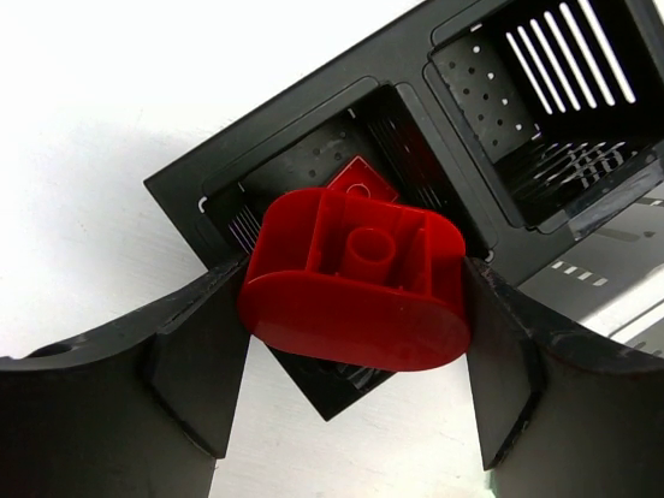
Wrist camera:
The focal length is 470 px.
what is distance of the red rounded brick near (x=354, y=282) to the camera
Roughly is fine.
Approx. 4 inches.
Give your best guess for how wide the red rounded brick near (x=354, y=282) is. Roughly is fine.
Approx. 2 inches.
